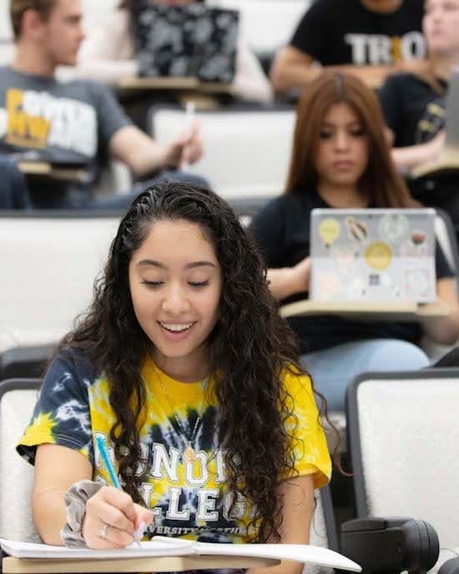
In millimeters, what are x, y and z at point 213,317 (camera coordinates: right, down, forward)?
(-28, 53, 3371)

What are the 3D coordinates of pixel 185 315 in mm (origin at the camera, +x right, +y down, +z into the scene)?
(-75, 49, 3282)

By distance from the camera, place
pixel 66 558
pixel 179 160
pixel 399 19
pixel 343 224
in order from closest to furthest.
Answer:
pixel 66 558 → pixel 343 224 → pixel 179 160 → pixel 399 19

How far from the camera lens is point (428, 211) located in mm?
4872

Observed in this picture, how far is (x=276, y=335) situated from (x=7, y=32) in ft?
22.3

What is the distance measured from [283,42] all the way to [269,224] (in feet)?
17.1

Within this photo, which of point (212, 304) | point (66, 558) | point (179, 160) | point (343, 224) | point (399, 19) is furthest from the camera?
point (399, 19)

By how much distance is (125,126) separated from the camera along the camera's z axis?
23.1ft

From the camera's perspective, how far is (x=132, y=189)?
6682 millimetres

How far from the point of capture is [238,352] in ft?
11.3

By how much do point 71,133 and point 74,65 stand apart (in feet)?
1.03

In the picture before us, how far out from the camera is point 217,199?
11.3 feet

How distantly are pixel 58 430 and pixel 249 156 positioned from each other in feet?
14.2

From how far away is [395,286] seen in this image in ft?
16.0

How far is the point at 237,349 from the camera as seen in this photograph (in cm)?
345

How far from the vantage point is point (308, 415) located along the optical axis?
11.3ft

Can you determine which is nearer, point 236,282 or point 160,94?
point 236,282

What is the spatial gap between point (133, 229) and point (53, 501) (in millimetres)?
517

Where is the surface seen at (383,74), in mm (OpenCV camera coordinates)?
(646, -891, 8087)

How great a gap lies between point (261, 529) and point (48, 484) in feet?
1.28

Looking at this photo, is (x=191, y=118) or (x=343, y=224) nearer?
(x=343, y=224)

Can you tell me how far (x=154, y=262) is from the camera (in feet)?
10.7

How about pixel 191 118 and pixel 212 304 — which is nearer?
pixel 212 304
